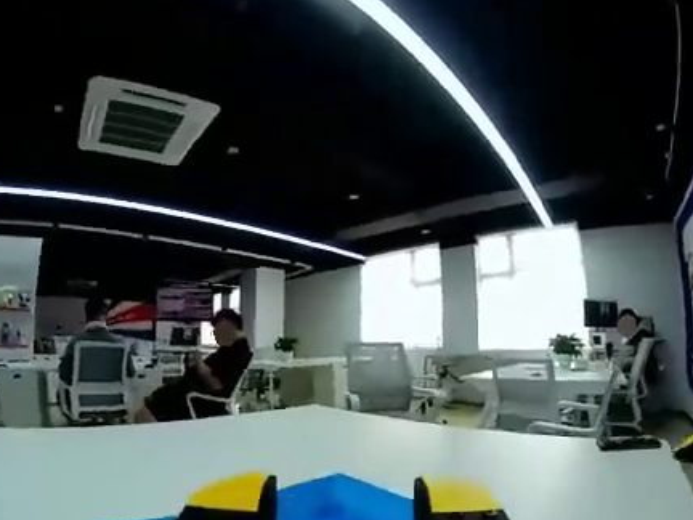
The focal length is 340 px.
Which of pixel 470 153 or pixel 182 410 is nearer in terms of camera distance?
pixel 182 410

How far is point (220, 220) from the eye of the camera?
155.63 inches

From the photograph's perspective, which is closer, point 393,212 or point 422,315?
point 393,212

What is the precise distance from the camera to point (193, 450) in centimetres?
58.2

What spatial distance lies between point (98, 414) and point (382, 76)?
3081 millimetres

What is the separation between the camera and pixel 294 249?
569.5 centimetres

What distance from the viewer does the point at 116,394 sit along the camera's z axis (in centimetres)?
191.3

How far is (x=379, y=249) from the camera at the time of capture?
18.702ft

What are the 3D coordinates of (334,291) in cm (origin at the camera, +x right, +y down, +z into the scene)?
(-21.3, 55.8, 601.3)

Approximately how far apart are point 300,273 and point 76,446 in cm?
602.2

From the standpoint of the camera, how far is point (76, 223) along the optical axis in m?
3.516

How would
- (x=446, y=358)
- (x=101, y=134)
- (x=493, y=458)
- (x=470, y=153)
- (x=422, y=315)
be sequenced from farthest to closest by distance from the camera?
(x=422, y=315)
(x=446, y=358)
(x=470, y=153)
(x=101, y=134)
(x=493, y=458)

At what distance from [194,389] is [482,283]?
407.2 centimetres

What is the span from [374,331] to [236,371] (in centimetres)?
376.5

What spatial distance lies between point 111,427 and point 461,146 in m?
3.173

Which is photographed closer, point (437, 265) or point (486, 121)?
point (486, 121)

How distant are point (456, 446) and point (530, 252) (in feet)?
14.410

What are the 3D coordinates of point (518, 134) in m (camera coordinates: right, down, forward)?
(1.515, -1.192, 2.602)

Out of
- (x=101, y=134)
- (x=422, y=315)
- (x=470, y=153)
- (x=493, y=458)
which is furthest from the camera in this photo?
(x=422, y=315)

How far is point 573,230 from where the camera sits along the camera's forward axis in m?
3.967

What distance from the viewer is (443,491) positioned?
8.1 centimetres

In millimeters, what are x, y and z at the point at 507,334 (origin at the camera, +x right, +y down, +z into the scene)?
(2260, 955, 4253)

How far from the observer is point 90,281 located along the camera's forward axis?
3.830 m
